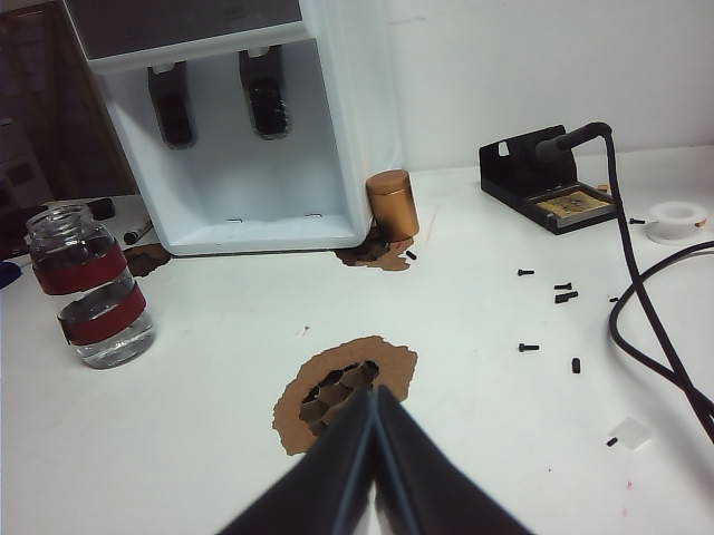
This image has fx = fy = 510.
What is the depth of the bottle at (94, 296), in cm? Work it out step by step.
Real span ≈ 13.6 cm
Endpoints: (52, 208), (125, 361)
Apparent span = √((125 - 52)² + (361 - 208)²) = 170 px
Distance from the camera = focal length × real span / apparent span = 510 × 13.6 / 170 = 40.8 cm
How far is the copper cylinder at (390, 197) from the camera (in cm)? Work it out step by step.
Real span ≈ 7.5 cm
Endpoints: (385, 172), (399, 240)
Apparent span = √((399 - 385)² + (240 - 172)²) = 69 px
Distance from the camera = focal length × real span / apparent span = 510 × 7.5 / 69 = 55.4 cm
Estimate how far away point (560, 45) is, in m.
0.64
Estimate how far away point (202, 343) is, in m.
0.44
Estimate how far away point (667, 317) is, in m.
0.37
